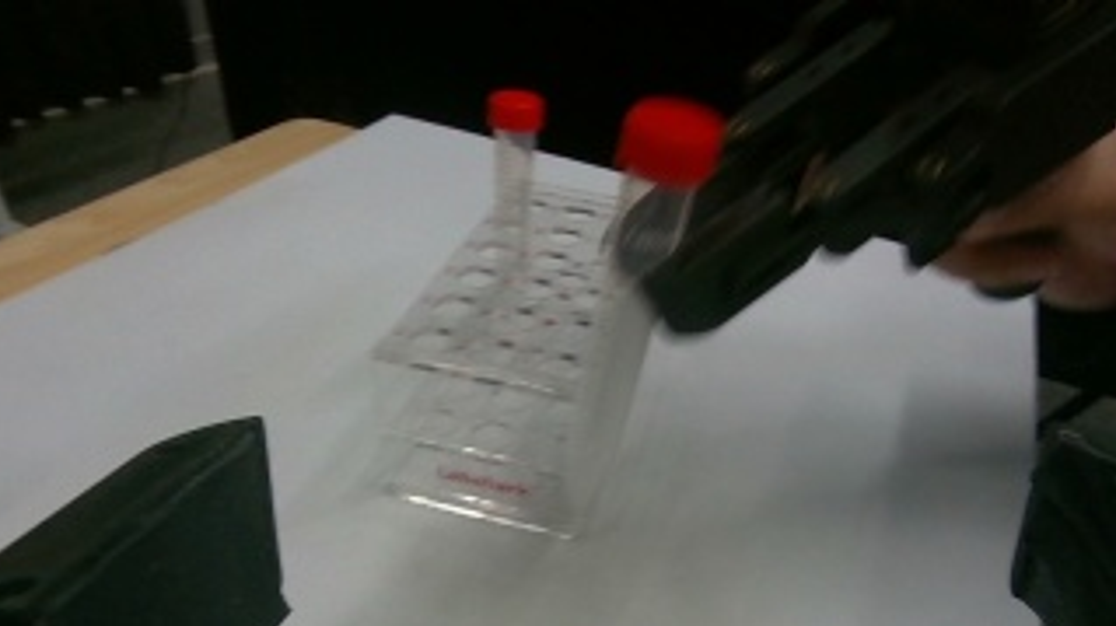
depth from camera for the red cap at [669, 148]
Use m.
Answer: 0.159 m
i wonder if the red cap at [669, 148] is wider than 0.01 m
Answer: yes
